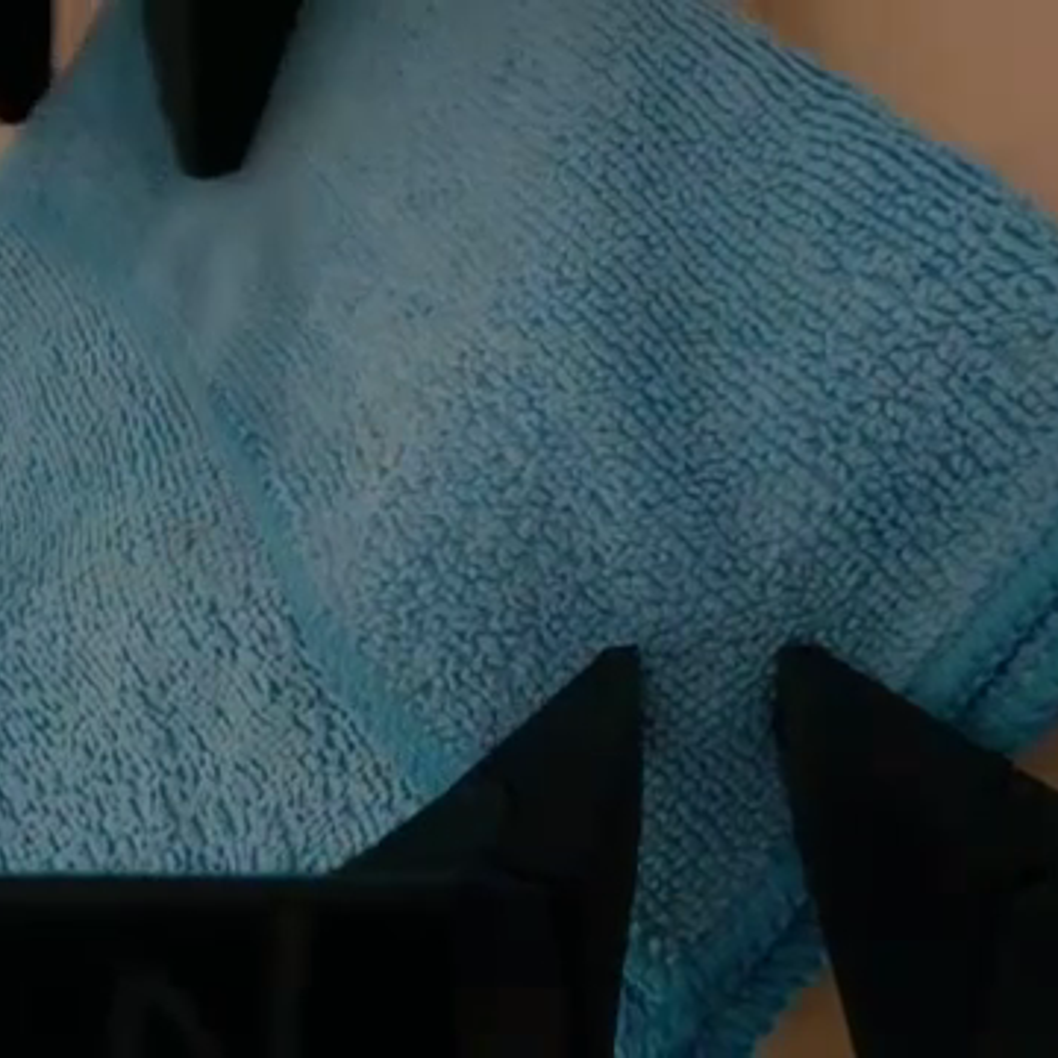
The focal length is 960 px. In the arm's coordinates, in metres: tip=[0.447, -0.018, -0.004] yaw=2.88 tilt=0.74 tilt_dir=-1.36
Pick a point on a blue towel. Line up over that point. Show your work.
Blue towel: at (712, 750)
Going straight down, the gripper lands at: (733, 704)
Offset right in the image ≈ -0.002 m
Offset up in the image ≈ -0.006 m
Image right, in the arm's axes = (cos(yaw), sin(yaw)) = (cos(2.88), sin(2.88)) = (-0.966, 0.259)
Image up, in the arm's axes = (-sin(yaw), cos(yaw)) = (-0.259, -0.966)
Move = offset right × image right + offset up × image up = -0.002 × (-0.966, 0.259) + (-0.006) × (-0.259, -0.966) = (0.003, 0.005) m
Target = tip + move = (0.447, -0.018) + (0.003, 0.005) = (0.450, -0.013) m
Length of the move = √(0.003² + 0.005²) = 0.006 m
Already lined up (within 0.02 m)? 0.006 < 0.02, so yes
